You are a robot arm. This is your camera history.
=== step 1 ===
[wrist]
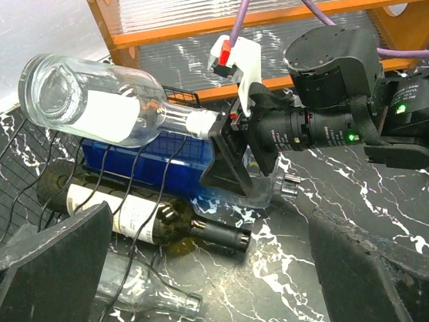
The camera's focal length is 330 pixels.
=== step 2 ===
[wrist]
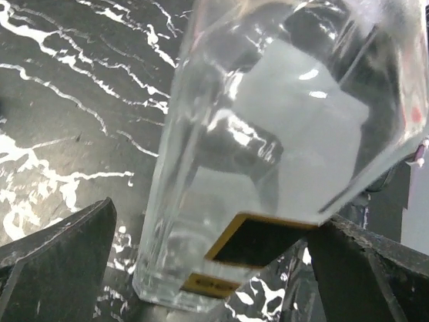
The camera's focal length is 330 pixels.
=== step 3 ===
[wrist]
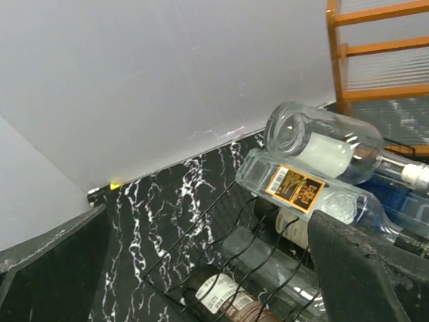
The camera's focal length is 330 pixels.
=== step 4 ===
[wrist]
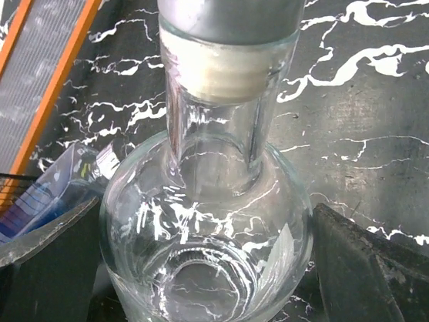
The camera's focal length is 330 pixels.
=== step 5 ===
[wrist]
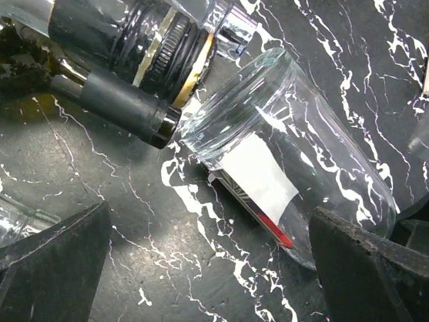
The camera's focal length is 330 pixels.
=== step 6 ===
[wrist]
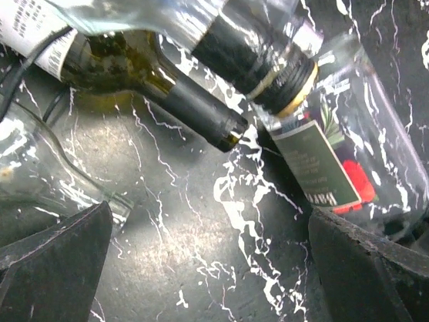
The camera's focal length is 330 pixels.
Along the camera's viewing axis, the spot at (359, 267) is 0.096 metres out.
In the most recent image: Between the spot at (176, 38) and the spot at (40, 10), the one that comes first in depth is the spot at (176, 38).
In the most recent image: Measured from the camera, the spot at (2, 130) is 0.181 metres away.
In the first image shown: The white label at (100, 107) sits 0.393 metres from the camera.
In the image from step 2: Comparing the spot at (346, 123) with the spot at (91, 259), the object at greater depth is the spot at (91, 259).
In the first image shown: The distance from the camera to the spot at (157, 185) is 0.470 metres.
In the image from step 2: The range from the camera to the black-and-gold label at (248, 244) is 0.119 metres.
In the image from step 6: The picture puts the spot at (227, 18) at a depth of 0.123 metres.
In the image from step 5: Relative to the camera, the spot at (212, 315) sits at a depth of 0.269 metres.
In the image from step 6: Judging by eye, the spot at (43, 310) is 0.091 metres from the camera.
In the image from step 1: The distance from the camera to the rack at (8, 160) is 0.557 metres.
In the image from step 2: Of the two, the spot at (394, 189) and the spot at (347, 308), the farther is the spot at (394, 189).
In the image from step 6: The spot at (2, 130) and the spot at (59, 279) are 0.119 metres apart.
